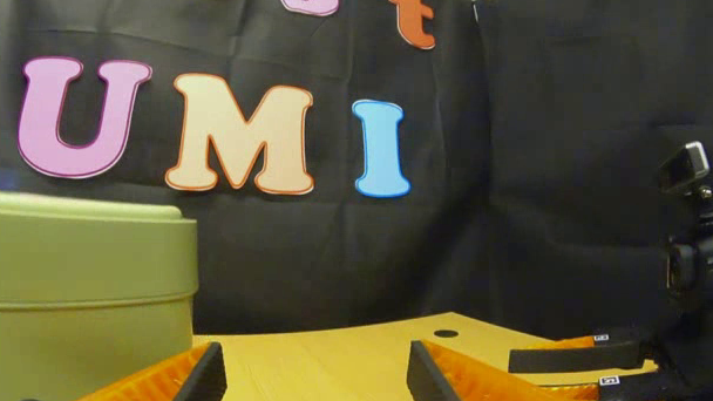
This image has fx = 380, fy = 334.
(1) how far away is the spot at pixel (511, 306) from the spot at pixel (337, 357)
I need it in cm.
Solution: Best guess: 57.2 cm.
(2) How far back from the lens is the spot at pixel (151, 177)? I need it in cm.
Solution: I'd estimate 66.3 cm.
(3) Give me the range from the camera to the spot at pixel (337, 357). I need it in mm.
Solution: It's roughly 594 mm from the lens.
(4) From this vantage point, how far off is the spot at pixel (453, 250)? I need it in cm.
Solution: Its depth is about 102.5 cm.
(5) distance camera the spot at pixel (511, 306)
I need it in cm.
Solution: Looks like 92.9 cm.
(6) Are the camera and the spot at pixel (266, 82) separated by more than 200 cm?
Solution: No.
